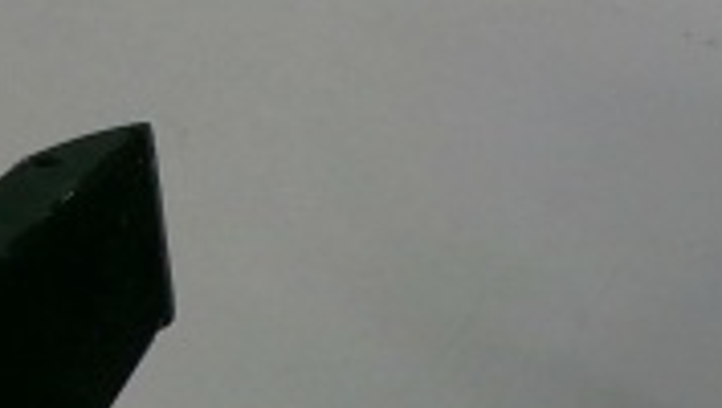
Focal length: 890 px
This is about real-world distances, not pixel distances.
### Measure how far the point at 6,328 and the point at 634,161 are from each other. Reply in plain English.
Roughly 0.125 meters in a straight line.

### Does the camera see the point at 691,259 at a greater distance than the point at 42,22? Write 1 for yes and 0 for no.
0

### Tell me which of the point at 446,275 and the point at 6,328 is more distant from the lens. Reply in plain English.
That would be the point at 446,275.

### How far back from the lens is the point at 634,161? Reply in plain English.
0.169 meters or so.

